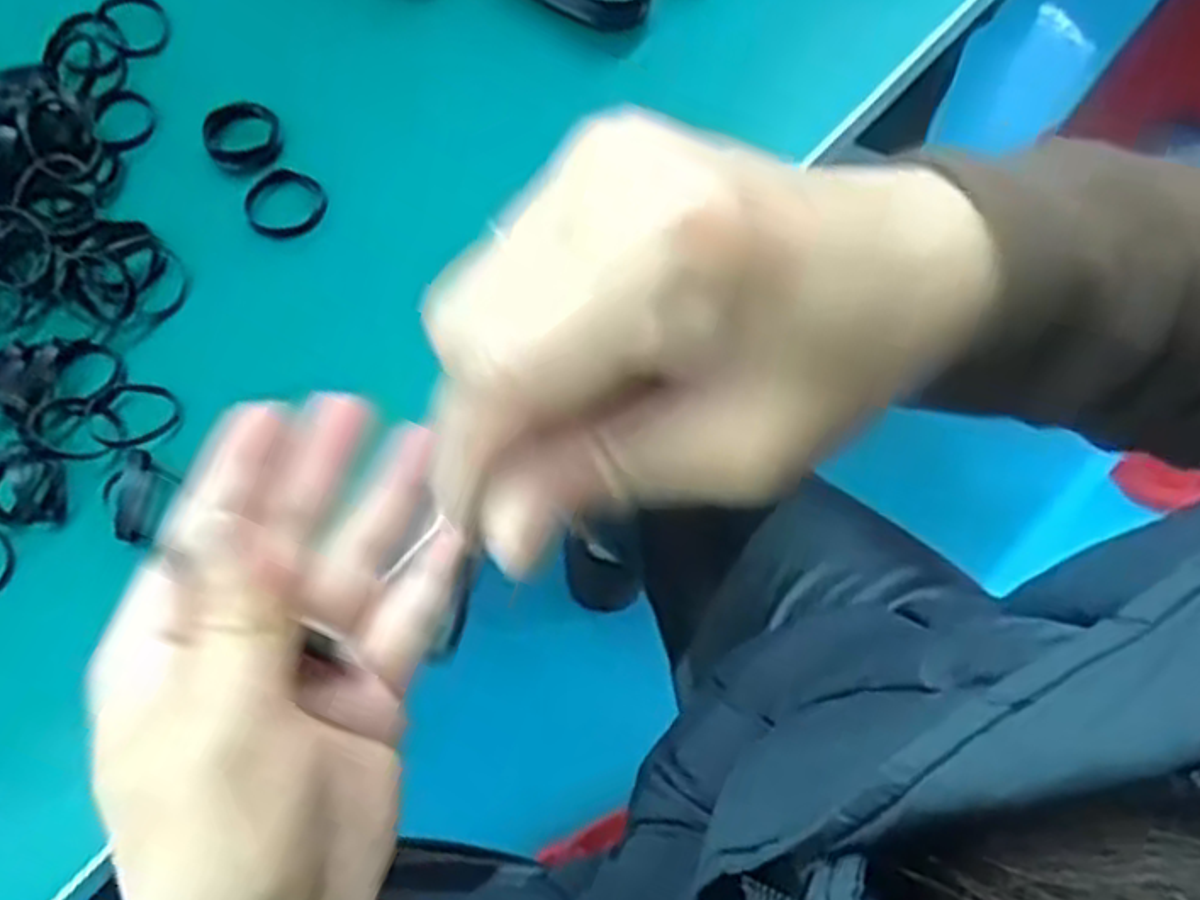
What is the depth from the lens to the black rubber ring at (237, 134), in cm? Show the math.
Edges: (202, 140), (283, 140)
Actual size across the line of sight ≈ 2.9 cm
Size in the image = 283 − 202 = 81 px
Focal length ≈ 1120 px
Depth = focal length × actual size / size in the image = 1120 × 2.9 / 81 = 40.1 cm
